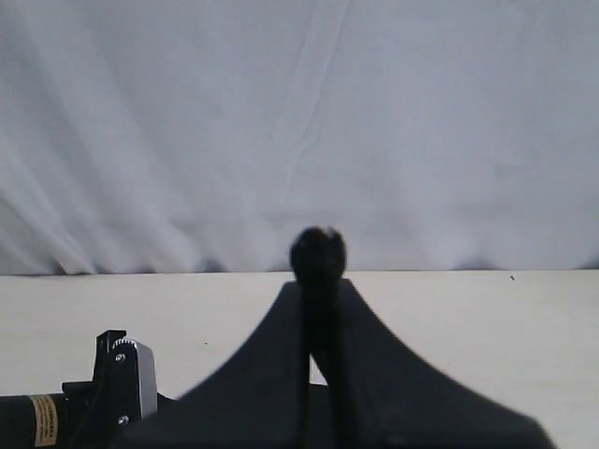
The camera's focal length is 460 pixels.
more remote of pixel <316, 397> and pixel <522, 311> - Pixel <522, 311>.
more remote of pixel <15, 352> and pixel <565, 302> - Pixel <15, 352>.
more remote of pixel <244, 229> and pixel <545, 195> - Pixel <244, 229>.
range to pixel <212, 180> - 25.0in.
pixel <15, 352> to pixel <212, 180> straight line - 16.8in.
